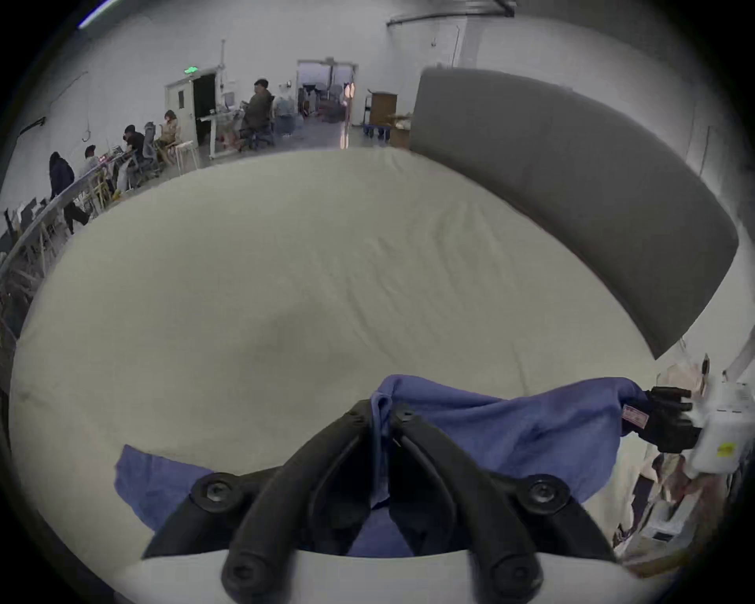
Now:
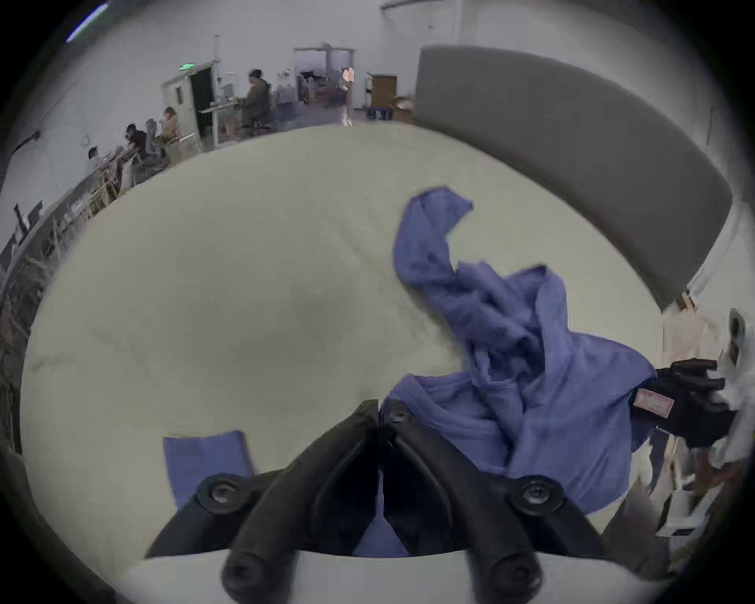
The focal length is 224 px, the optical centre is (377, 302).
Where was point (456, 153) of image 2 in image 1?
[451, 188]
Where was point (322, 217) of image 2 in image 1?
[295, 287]
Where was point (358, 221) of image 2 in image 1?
[333, 295]
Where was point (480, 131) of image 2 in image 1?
[477, 162]
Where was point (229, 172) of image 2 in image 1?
[211, 206]
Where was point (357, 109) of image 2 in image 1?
[355, 126]
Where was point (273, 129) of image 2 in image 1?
[270, 143]
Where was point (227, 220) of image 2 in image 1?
[200, 278]
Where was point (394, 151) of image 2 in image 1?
[384, 188]
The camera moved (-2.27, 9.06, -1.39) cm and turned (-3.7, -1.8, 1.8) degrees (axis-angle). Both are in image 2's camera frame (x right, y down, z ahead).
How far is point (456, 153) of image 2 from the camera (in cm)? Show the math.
In image 1: (451, 188)
Lens distortion: too large to triangulate
Depth ≈ 64.3 cm
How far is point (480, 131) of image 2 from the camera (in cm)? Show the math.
In image 1: (477, 162)
Lens distortion: too large to triangulate
Depth ≈ 69.9 cm
